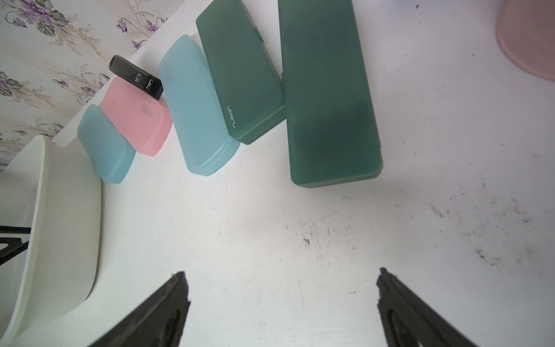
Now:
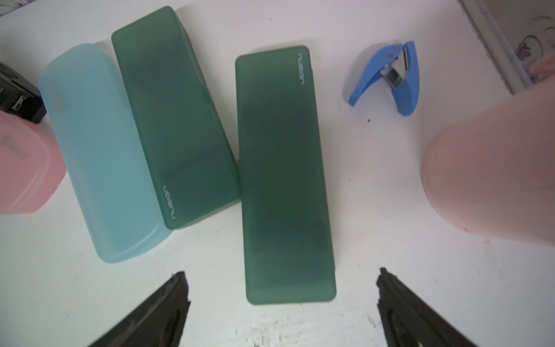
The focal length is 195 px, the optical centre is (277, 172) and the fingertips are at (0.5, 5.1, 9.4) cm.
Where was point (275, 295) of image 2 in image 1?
[317, 175]
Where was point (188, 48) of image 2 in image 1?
[243, 7]
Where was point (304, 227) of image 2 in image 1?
[344, 111]
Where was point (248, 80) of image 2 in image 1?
[289, 8]
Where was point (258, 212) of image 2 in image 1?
[300, 108]
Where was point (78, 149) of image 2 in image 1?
[178, 102]
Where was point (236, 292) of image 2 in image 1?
[285, 190]
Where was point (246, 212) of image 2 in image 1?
[290, 112]
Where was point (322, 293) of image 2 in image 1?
[365, 165]
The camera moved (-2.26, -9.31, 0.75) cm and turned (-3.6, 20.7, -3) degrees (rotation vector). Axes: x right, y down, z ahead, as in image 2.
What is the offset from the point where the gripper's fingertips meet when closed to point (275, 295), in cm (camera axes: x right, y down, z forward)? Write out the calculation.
In image 1: (317, 175)
Lens distortion: small
Without the rotation = (317, 175) rotated by (3.6, -20.7, 3) degrees = (246, 163)
Parallax in y = 163 - 295 = -132 px
Pixels from centre = 163 - 172 = -9 px
Depth = (focal length * move down - pixels from centre * move ahead) / parallax = (195 * (-9.31) - (-9) * 0.75) / (-132) = (-1815.45 - (-6.75)) / (-132) = -1808.7 / (-132) = 13.7 cm
Right of the camera: about -0.2 cm
Down from the camera: about 8.0 cm
Offset = (right, down, depth) - fingertips = (-0.2, 8.0, 13.7) - (0.5, 5.1, 9.4) = (-0.7, 2.9, 4.3) cm
Between the fingers? no
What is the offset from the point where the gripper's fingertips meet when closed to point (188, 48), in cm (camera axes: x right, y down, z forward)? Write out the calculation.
In image 1: (243, 7)
Lens distortion: small
Without the rotation = (243, 7) rotated by (3.6, -20.7, 3) degrees = (168, -45)
Parallax in y = -45 - 48 = -93 px
Pixels from centre = -45 - 172 = -217 px
Depth = (focal length * move down - pixels from centre * move ahead) / parallax = (195 * (-9.31) - (-217) * 0.75) / (-93) = (-1815.45 - (-162.75)) / (-93) = -1652.7 / (-93) = 17.8 cm
Right of the camera: about -8.2 cm
Down from the camera: about -10.6 cm
Offset = (right, down, depth) - fingertips = (-8.2, -10.6, 17.8) - (0.5, 5.1, 9.4) = (-8.7, -15.7, 8.4) cm
Between the fingers? no
